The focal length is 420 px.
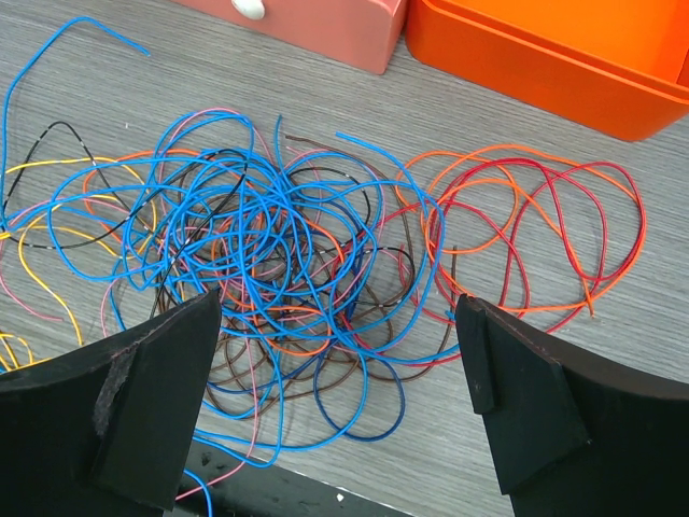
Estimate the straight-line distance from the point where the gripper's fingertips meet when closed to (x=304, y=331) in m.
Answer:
0.12

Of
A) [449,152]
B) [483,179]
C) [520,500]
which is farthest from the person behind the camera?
[449,152]

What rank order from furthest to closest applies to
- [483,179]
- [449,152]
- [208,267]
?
[449,152] → [483,179] → [208,267]

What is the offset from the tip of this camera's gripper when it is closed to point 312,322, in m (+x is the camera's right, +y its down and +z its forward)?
(-0.017, 0.019, 0.095)

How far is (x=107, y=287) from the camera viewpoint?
27.3 centimetres

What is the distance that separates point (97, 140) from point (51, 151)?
0.107 feet

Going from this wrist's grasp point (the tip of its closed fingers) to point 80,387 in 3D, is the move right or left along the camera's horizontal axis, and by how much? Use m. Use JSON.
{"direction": "left", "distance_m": 0.044}

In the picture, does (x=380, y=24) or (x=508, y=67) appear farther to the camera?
(x=508, y=67)

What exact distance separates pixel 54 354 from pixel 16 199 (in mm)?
108

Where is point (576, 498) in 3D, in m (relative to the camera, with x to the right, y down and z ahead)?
(0.044, 0.045, 0.079)

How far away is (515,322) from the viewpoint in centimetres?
12.4

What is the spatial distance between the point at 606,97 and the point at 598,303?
0.12 metres

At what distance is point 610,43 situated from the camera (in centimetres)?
28.6

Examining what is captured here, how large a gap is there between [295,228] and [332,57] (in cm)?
12.7

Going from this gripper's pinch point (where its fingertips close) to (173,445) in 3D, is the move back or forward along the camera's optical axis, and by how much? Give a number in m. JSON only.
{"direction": "back", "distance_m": 0.037}

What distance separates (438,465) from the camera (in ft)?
0.84

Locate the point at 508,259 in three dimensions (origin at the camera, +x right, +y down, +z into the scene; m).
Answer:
(0.104, 0.001, 0.269)

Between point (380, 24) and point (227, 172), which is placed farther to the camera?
point (227, 172)

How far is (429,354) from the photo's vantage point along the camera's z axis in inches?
10.38

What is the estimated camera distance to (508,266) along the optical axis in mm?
268

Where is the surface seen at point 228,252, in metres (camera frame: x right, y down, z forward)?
(-0.073, -0.003, 0.262)

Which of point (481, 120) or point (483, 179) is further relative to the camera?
point (481, 120)

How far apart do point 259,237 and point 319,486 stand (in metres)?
0.17

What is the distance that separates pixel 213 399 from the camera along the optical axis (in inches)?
10.31

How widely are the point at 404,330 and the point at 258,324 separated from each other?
0.09m

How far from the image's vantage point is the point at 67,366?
0.08m

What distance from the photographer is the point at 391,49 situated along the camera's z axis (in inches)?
10.62
